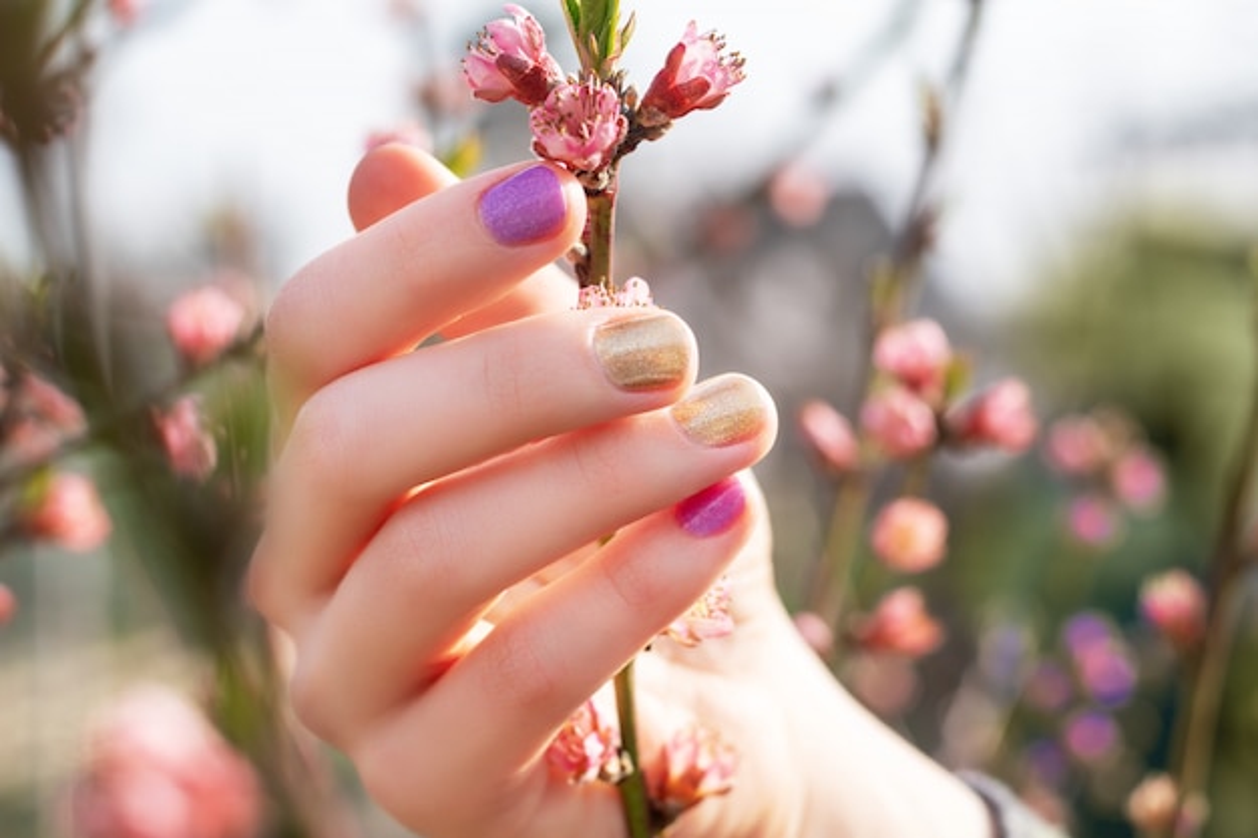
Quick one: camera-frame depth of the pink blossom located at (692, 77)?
27.7 cm
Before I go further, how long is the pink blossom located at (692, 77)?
1.6 cm
